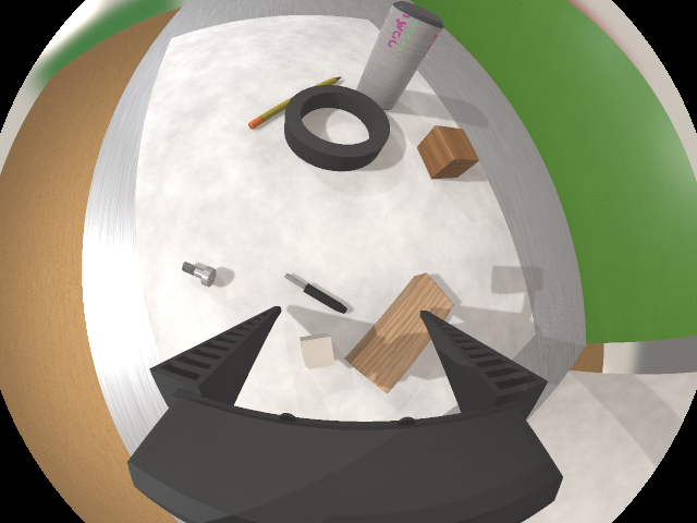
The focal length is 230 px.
The distance between the lens and the plug at [318, 294] is 173mm.
The distance between the lens and the can at [399, 52] is 152mm.
The distance between the lens and the bolt at [205, 275] is 147mm.
